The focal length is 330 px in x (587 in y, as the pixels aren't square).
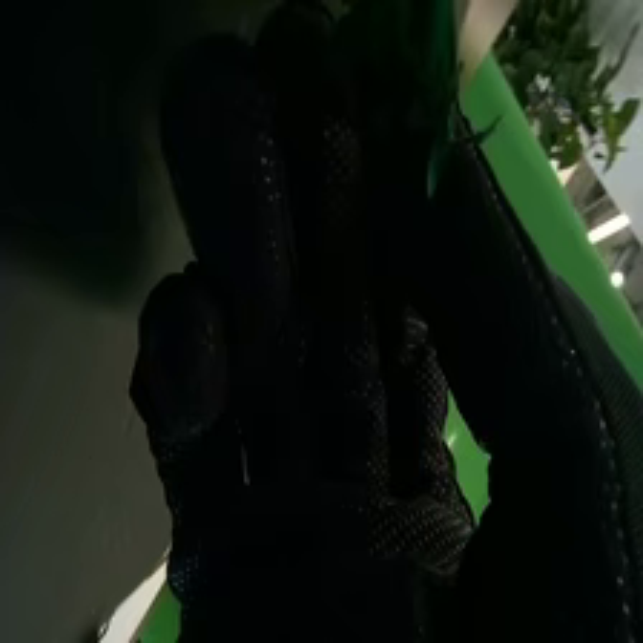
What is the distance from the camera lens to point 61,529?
19.5cm

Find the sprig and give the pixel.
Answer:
[440, 87]
